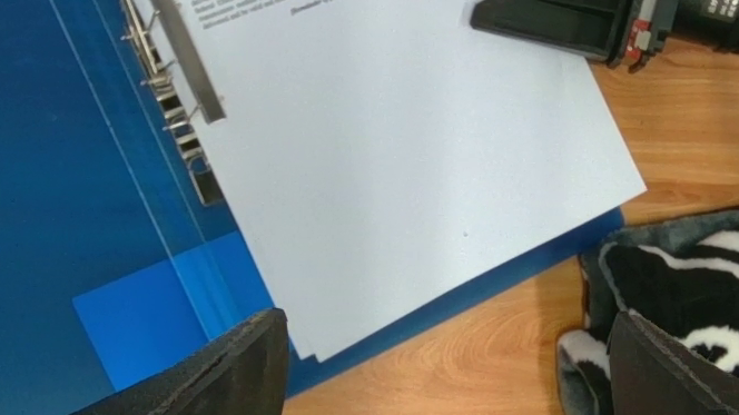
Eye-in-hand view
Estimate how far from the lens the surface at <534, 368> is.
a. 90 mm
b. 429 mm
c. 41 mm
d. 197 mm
b. 429 mm
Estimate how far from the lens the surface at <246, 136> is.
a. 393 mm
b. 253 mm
a. 393 mm
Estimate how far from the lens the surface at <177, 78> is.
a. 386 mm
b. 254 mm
a. 386 mm
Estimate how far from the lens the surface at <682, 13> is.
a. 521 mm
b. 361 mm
b. 361 mm
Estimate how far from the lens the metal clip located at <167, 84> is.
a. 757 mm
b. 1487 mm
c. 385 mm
c. 385 mm
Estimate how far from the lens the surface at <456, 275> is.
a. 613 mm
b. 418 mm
b. 418 mm
